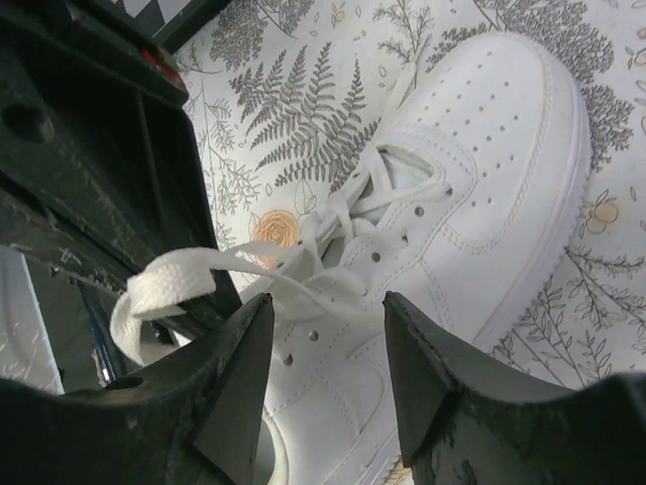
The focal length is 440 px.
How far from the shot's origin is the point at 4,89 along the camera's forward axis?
0.093 meters

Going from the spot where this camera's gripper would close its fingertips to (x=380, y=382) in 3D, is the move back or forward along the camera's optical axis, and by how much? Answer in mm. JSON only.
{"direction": "forward", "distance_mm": 22}

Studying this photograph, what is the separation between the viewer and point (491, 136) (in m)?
0.177

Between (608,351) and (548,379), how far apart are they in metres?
0.030

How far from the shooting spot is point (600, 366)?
199 millimetres

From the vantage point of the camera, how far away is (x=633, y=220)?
20.2 centimetres

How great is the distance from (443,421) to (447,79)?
0.163 m

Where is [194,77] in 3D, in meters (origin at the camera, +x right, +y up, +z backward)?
(-0.107, 0.138, -0.367)

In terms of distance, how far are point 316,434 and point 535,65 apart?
175 mm

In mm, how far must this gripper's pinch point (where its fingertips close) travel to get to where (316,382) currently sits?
37

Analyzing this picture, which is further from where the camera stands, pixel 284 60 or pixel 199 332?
pixel 284 60

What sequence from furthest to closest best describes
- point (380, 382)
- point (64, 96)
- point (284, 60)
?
point (284, 60) → point (380, 382) → point (64, 96)

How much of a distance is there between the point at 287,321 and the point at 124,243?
6.9 cm

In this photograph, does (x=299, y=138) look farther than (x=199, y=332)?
Yes

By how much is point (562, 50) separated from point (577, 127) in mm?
68

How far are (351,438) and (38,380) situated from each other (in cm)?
36.7

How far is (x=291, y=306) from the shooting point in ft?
0.533

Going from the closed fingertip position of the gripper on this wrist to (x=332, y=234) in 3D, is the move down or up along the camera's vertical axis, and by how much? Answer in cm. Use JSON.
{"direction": "up", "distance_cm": 2.3}

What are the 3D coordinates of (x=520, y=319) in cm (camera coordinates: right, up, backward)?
(10.0, -3.9, -21.9)

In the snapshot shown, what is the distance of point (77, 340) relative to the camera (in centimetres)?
38.3

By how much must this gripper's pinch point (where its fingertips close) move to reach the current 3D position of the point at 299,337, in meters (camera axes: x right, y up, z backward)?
(-0.011, -0.016, -0.017)

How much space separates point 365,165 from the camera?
19.2 centimetres

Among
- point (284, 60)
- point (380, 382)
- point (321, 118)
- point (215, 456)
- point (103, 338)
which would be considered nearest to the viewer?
point (215, 456)

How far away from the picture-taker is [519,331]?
21.8 centimetres

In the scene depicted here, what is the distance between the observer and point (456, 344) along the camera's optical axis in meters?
0.096

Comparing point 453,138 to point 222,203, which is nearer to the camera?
point 453,138

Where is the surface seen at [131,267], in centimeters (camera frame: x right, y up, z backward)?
(-5.3, -0.7, -12.2)
